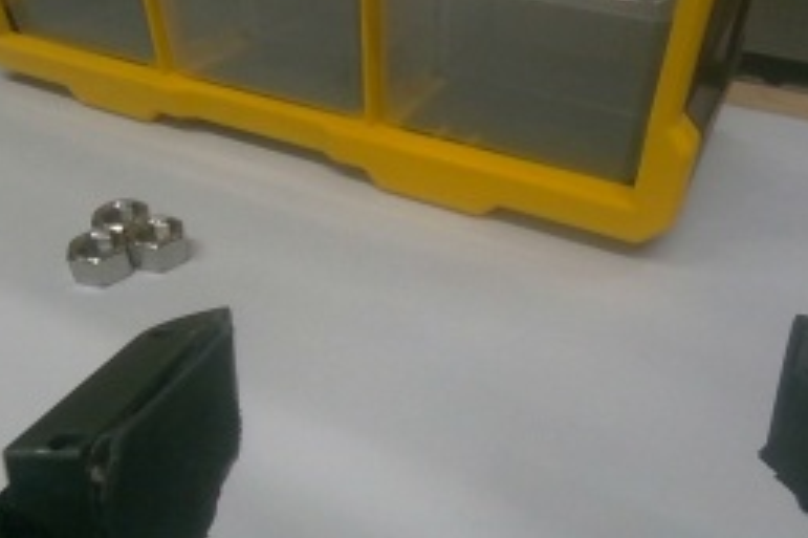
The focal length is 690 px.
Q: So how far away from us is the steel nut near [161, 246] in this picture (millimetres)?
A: Roughly 257mm
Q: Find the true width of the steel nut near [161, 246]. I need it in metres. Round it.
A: Roughly 0.02m
